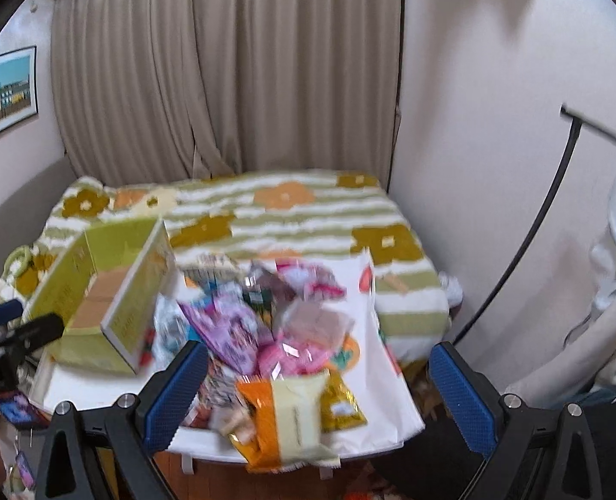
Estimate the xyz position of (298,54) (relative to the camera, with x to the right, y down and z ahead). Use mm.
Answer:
(-66, -1148, 1225)

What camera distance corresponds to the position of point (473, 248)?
879mm

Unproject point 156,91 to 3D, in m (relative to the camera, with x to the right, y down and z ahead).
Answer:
(-0.893, -0.954, 1.159)

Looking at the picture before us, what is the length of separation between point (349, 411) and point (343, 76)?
65.58 inches

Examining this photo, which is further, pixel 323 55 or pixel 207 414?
pixel 323 55

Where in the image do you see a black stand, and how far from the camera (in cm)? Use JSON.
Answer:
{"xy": [528, 242], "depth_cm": 44.6}

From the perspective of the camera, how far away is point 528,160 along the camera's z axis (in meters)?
0.549

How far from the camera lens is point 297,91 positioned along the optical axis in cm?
138.1

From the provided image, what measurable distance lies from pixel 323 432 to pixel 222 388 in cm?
15.4

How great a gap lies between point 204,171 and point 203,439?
1.557 metres

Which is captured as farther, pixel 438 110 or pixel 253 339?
pixel 438 110

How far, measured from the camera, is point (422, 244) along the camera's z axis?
129.4 centimetres

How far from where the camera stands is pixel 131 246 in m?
0.557

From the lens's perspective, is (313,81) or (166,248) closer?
(166,248)

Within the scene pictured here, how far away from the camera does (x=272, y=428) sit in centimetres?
23.3

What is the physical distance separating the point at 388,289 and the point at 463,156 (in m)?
0.653

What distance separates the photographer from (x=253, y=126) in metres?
1.498

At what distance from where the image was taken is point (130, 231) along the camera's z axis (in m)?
0.541

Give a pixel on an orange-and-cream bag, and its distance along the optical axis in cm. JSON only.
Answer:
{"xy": [285, 418], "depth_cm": 24.2}

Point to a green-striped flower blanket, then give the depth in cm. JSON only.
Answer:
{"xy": [298, 221], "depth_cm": 111.0}
